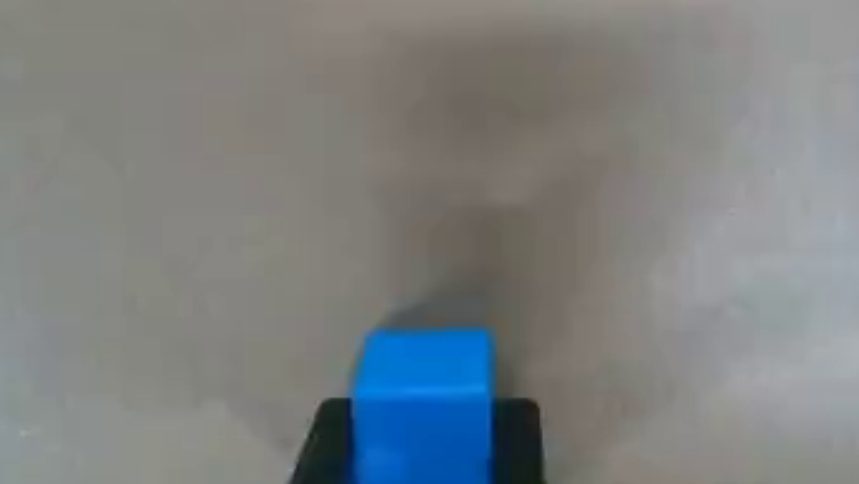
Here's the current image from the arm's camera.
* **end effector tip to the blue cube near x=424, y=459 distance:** 2.2 cm.
